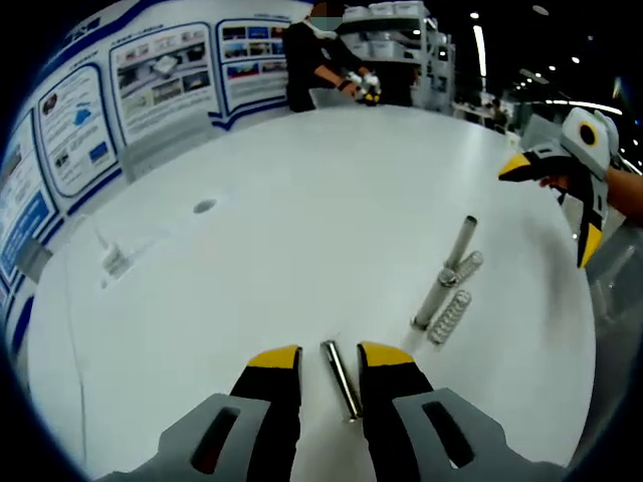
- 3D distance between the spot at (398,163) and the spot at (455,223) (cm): 19
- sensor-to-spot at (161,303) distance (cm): 17
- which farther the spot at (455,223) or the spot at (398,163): spot at (398,163)
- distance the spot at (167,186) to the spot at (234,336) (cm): 46
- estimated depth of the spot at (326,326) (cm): 15
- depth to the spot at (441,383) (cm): 11
